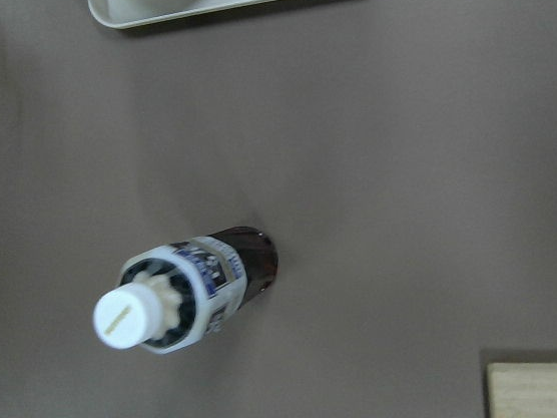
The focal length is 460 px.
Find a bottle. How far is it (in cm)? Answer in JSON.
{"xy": [174, 297], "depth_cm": 28.6}
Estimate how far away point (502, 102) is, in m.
0.398
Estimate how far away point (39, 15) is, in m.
0.480
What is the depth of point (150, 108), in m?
0.454
